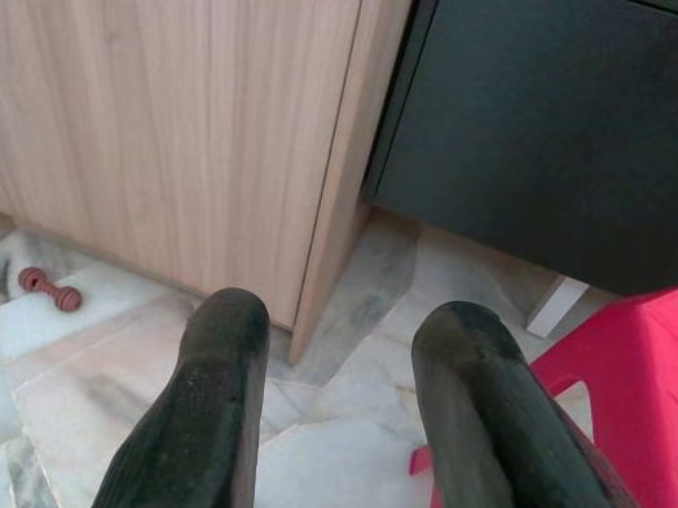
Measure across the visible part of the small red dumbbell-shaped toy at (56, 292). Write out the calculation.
Physical size ≈ 10.4 cm
Edge pixels: (21, 272), (79, 306)
Size in pixels = √((79 − 21)² + (306 − 272)²) = 67 px
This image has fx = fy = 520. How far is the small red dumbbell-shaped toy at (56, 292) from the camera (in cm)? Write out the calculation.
Distance from the camera = focal length × physical size ÷ size in pixels = 520 × 10.4 ÷ 67 = 80.7 cm
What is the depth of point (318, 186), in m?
0.546
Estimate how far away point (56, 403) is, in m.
0.702
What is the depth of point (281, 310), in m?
0.716
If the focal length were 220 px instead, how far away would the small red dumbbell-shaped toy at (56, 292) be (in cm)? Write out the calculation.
Distance from the camera = focal length × physical size ÷ size in pixels = 220 × 10.4 ÷ 67 = 34.1 cm
